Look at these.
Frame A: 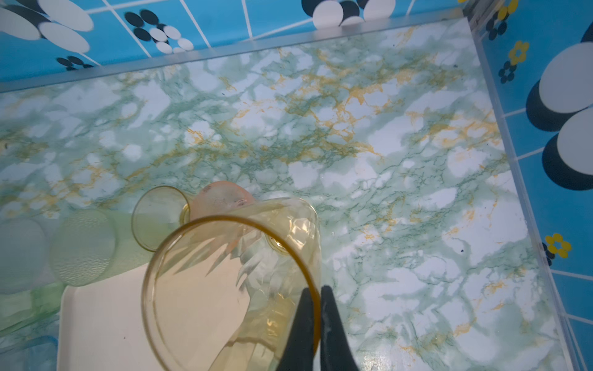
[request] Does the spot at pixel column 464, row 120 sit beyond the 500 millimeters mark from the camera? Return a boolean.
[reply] False
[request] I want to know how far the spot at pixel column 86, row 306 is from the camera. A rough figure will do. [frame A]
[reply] 298 millimeters
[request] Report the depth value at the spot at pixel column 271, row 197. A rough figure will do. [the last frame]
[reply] 315 millimeters
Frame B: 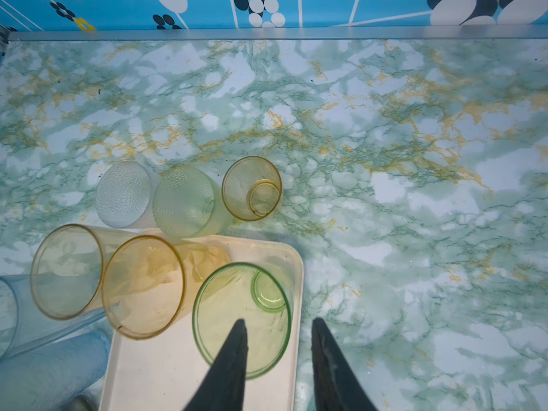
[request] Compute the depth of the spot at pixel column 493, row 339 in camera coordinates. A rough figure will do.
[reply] 281 millimeters
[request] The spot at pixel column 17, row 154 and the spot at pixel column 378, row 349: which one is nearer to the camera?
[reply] The spot at pixel column 378, row 349
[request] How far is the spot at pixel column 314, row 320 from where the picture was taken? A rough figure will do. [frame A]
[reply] 79 millimeters
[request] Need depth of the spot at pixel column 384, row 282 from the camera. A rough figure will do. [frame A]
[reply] 289 millimeters
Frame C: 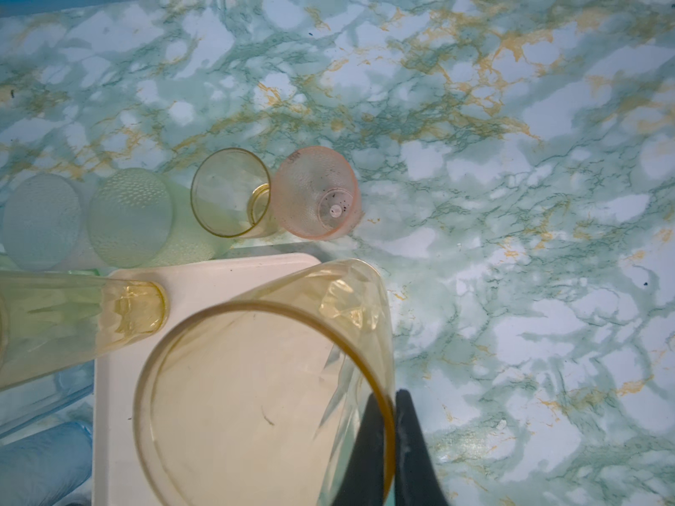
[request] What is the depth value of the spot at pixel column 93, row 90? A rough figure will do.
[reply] 391 millimeters
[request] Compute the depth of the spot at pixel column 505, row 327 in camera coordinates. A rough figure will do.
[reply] 268 millimeters
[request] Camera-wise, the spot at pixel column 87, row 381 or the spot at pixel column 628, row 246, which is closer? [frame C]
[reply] The spot at pixel column 628, row 246
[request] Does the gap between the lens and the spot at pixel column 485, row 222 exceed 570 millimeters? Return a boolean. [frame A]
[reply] False
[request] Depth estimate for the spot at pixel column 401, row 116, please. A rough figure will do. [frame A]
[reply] 329 millimeters
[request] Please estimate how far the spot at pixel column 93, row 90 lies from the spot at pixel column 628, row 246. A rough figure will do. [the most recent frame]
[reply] 631 millimeters
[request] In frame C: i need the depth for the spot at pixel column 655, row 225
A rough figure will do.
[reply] 243 millimeters
